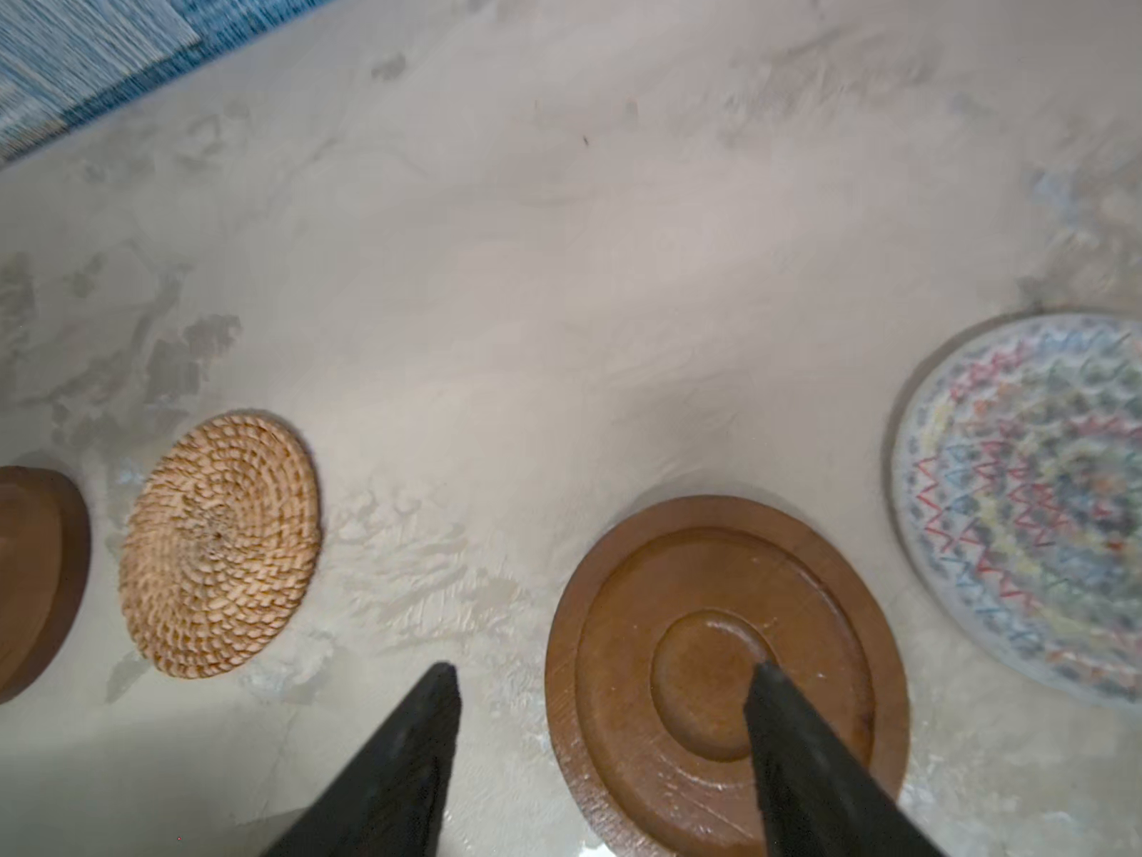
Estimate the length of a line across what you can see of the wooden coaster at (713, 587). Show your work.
Actual span ≈ 11.1 cm
Opposite edges: (553, 746), (878, 607)
Span in the image = √((878 − 553)² + (746 − 607)²) = 353 px
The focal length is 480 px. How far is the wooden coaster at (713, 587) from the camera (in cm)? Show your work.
Distance = focal length × actual span ÷ span in the image = 480 × 11.1 ÷ 353 = 15.1 cm
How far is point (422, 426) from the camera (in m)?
0.205
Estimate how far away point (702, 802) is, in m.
0.149
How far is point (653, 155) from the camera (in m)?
0.209
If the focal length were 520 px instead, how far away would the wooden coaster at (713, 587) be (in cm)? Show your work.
Distance = focal length × actual span ÷ span in the image = 520 × 11.1 ÷ 353 = 16.4 cm
